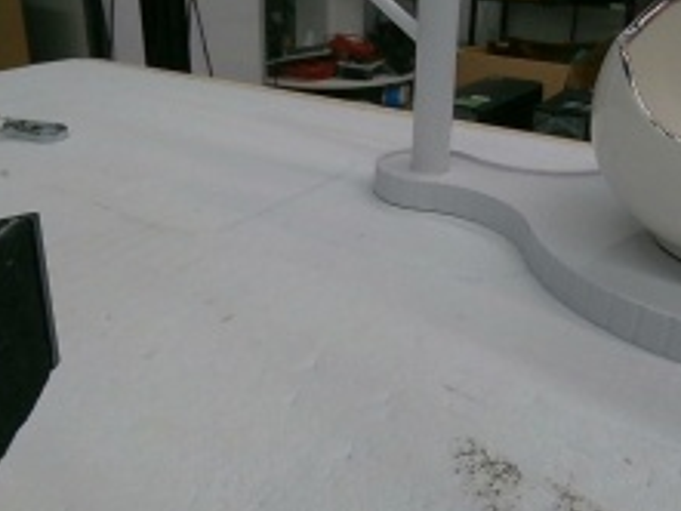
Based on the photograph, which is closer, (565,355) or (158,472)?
(158,472)

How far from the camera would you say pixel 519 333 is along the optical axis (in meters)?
0.242

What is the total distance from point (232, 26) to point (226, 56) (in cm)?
11.8

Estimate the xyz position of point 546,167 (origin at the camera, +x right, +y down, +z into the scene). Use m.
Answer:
(0.116, -0.050, 0.384)

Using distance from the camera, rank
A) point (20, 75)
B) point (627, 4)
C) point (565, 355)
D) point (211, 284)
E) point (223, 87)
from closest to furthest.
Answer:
point (565, 355) < point (211, 284) < point (223, 87) < point (20, 75) < point (627, 4)

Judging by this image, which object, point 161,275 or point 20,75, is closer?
point 161,275

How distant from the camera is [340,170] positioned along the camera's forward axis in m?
0.395

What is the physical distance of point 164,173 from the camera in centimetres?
38.9

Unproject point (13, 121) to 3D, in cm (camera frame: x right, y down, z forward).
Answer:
(-24.3, -9.9, 47.5)

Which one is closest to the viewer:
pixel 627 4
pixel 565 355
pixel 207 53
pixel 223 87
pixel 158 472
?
pixel 158 472

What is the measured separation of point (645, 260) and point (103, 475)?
207mm

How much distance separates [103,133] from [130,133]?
0.066 feet

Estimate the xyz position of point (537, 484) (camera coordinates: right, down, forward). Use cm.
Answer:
(5.1, 5.9, 18.0)

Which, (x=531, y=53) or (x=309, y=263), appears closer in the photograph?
(x=309, y=263)

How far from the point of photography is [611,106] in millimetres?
248

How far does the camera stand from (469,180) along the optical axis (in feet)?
1.114

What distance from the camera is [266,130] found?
471 mm

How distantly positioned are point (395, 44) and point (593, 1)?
0.870m

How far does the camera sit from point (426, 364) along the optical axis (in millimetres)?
226

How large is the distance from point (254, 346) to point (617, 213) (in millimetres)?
174

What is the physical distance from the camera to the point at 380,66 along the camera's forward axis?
3096 mm

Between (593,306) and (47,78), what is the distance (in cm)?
55.6

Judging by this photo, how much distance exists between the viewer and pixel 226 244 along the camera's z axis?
1.001 ft
